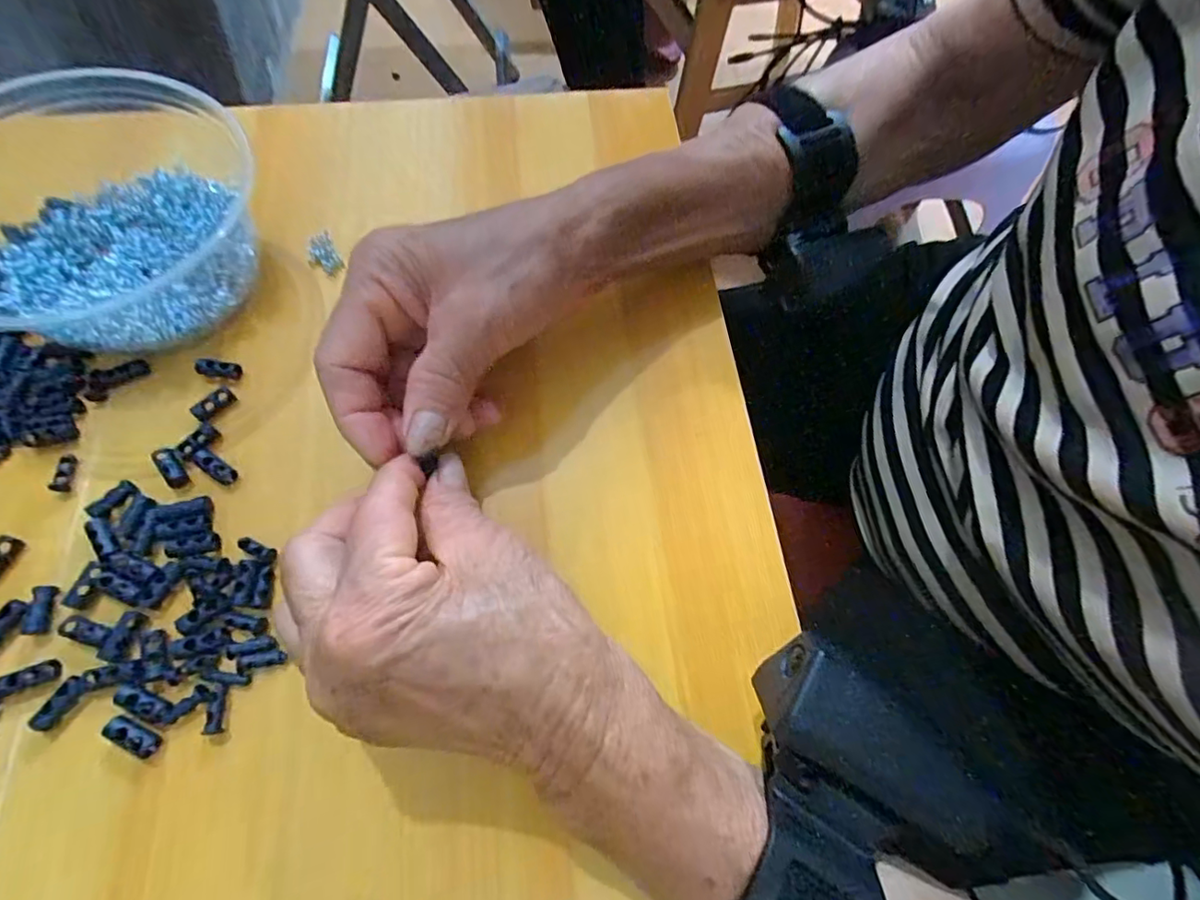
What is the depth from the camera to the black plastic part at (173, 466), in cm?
23.5
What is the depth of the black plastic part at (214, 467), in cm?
23.6
